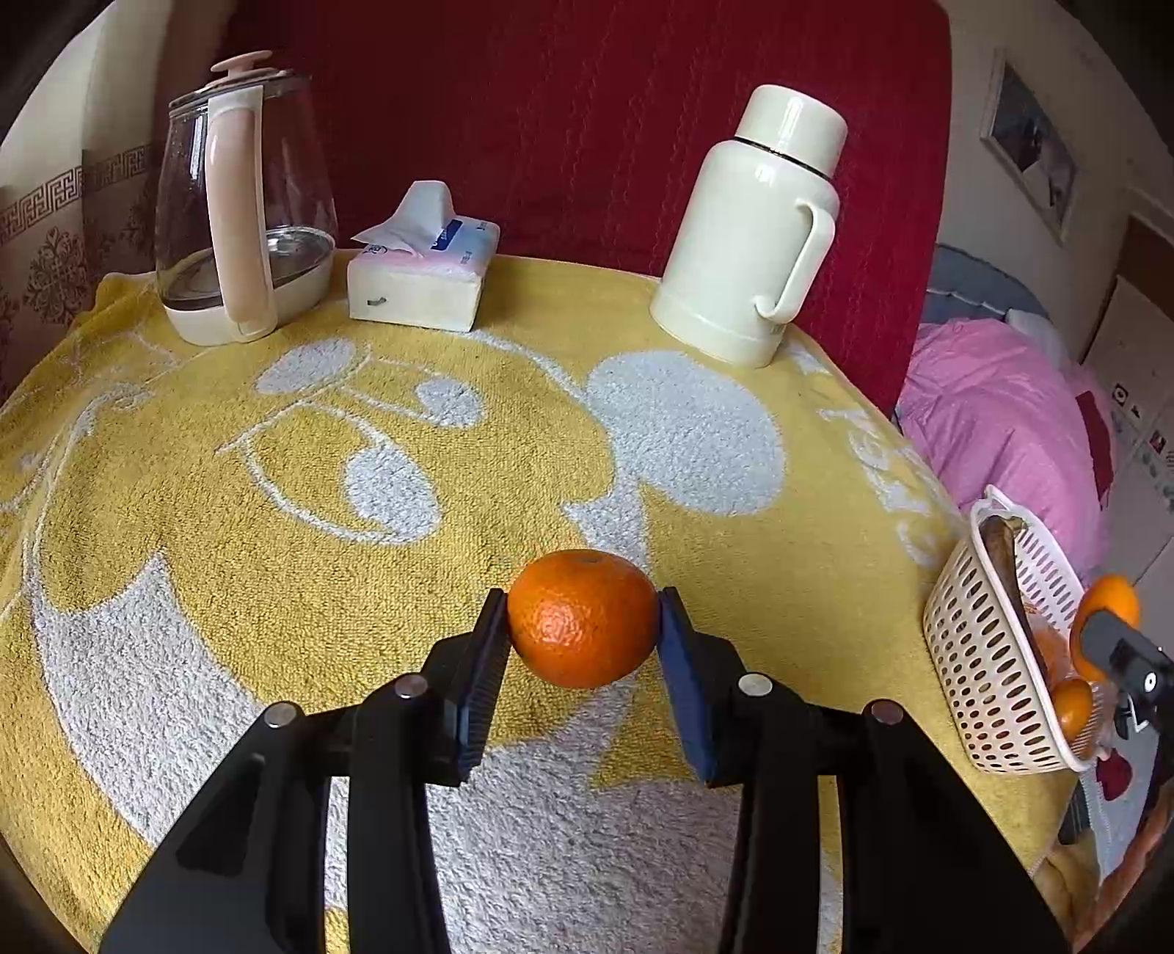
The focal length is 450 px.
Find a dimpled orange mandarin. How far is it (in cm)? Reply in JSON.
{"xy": [583, 616], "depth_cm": 9.9}
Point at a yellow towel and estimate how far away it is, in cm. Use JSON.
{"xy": [294, 556], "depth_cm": 15.0}
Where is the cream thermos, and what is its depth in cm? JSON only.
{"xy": [756, 227], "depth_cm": 28.1}
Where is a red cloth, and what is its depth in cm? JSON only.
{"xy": [587, 111], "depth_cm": 60.4}
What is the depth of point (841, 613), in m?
0.19
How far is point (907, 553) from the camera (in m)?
0.24
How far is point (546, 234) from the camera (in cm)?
72.1
